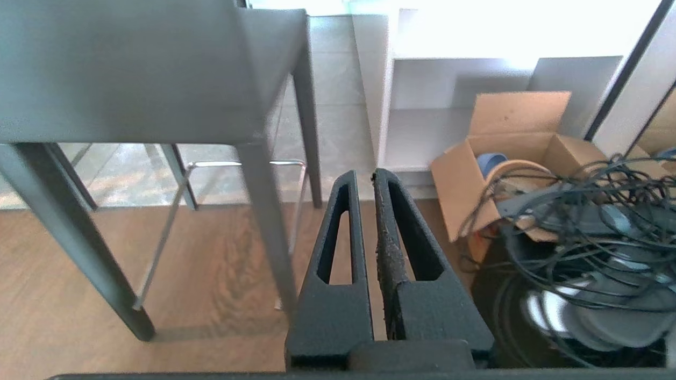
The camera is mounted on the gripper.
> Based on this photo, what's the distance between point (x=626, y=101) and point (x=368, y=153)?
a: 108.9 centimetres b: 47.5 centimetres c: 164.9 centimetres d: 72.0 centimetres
d
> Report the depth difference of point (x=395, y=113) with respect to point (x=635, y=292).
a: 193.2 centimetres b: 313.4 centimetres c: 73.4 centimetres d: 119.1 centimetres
c
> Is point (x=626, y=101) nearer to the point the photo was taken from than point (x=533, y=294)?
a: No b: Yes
a
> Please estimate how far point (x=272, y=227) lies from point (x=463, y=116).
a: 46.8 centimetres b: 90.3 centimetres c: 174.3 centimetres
b
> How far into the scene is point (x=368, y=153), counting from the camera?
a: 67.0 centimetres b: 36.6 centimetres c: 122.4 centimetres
c
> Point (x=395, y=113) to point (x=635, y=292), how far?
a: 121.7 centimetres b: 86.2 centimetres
b
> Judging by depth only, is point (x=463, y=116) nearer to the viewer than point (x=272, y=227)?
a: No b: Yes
a
